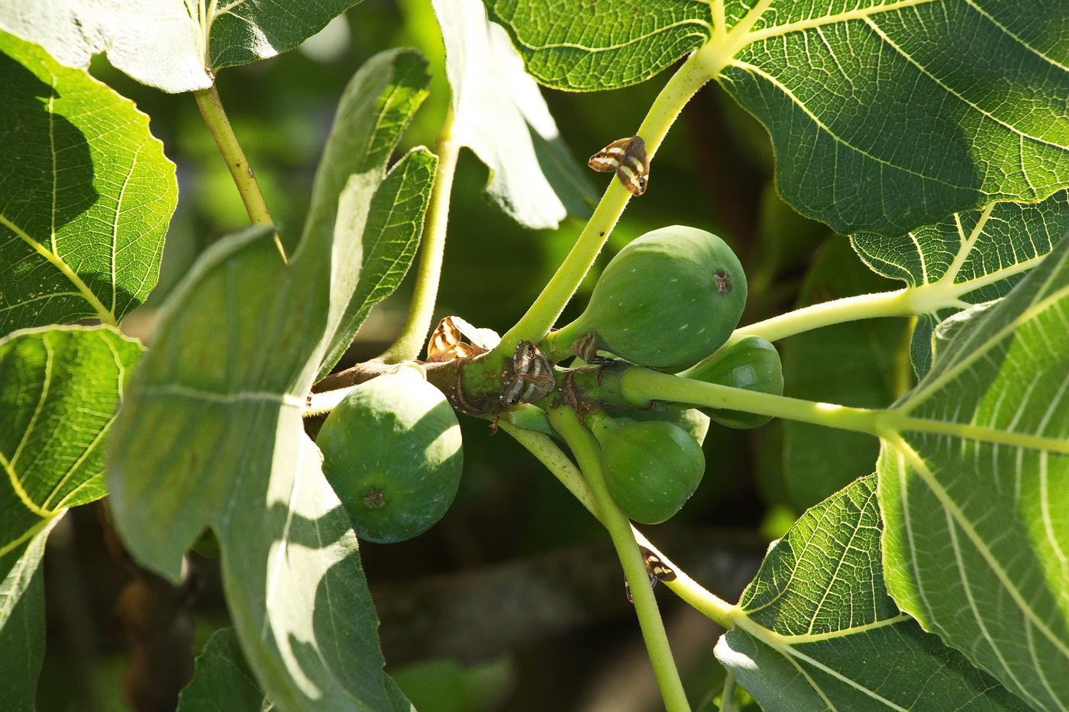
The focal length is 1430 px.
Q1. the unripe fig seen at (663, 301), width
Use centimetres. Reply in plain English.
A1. It measures about 2.6 centimeters.

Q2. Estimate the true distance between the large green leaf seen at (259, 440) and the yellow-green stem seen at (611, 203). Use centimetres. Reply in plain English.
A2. Roughly 9.1 centimeters in a straight line.

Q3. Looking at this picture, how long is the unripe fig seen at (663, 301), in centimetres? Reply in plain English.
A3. It comes to about 4.0 centimeters.

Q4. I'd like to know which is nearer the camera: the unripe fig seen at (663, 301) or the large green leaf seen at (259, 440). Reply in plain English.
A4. The large green leaf is in front.

